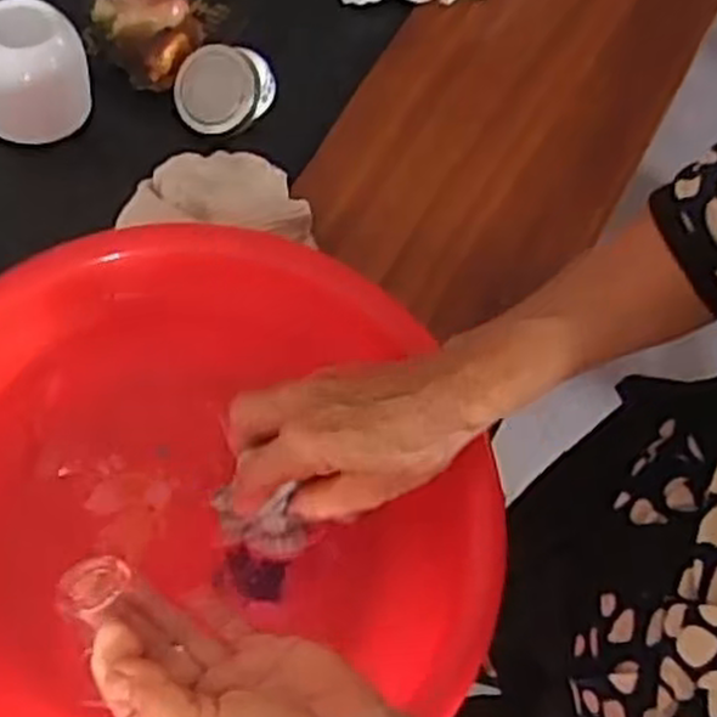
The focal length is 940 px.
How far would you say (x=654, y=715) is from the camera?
0.400 metres

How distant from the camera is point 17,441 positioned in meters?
0.489

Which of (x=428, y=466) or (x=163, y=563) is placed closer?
(x=428, y=466)

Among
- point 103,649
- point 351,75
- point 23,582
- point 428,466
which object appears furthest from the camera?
point 351,75

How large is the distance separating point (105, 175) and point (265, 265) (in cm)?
17.6

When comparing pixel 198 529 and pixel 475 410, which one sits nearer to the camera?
pixel 475 410

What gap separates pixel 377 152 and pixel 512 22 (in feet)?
0.492

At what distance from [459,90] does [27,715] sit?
0.464 m

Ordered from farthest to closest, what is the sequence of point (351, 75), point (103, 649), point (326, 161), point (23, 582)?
point (351, 75)
point (326, 161)
point (23, 582)
point (103, 649)

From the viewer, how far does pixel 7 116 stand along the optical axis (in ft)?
1.969

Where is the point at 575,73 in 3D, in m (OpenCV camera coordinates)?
(0.146, -0.192, 0.658)

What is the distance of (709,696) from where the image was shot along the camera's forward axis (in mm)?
332

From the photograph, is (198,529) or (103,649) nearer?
(103,649)

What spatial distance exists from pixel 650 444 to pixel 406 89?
30.4 centimetres

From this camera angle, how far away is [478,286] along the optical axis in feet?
1.932

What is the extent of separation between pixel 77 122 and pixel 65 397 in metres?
0.214

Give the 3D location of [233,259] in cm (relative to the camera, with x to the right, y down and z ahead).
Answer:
(-6.6, -5.2, 49.2)

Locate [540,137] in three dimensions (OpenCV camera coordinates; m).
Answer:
(0.118, -0.144, 0.632)

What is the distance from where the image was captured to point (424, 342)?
0.475 metres

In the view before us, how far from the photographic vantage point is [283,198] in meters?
0.583

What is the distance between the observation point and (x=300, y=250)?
0.487 metres

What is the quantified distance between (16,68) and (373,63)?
24.2cm

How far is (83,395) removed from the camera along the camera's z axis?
1.674 feet
